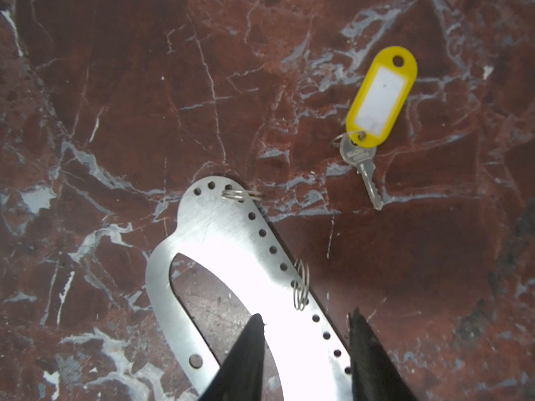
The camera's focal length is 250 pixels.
Question: which way do i move the gripper sideways to get away from the yellow tag @ (381, 94)?
Answer: left

Question: As the picture shows it, must the silver key @ (368, 176) be moved right or left so that it lines up with the unmoving gripper?
Answer: left

Question: After the gripper moves 4cm in its pointing direction, are the fingertips beyond the point level with the silver key @ (368, 176)? Answer yes or no.
Answer: no

Question: Toward the yellow tag @ (381, 94), does the silver key @ (368, 176) need to move up or down in the image?
Answer: up

